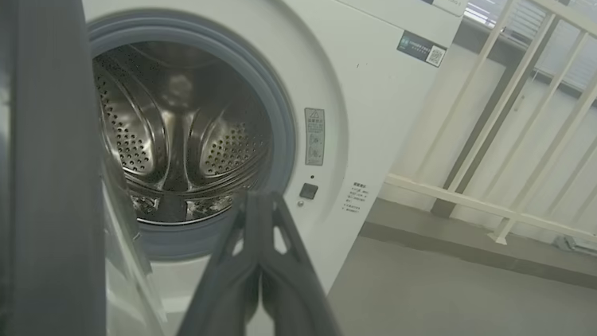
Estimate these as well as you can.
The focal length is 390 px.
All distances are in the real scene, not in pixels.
Input: Quick check: how far is the point at (551, 264) from the point at (326, 12)?
Output: 1696 mm.
Input: Please report the distance between the lens and the point at (326, 12).
Output: 417 mm.
Input: From this vantage point, how far off is the point at (495, 334)?
Output: 1244 mm.
Input: What's the distance to the point at (469, 104) from the camera position?
Output: 1475 mm.
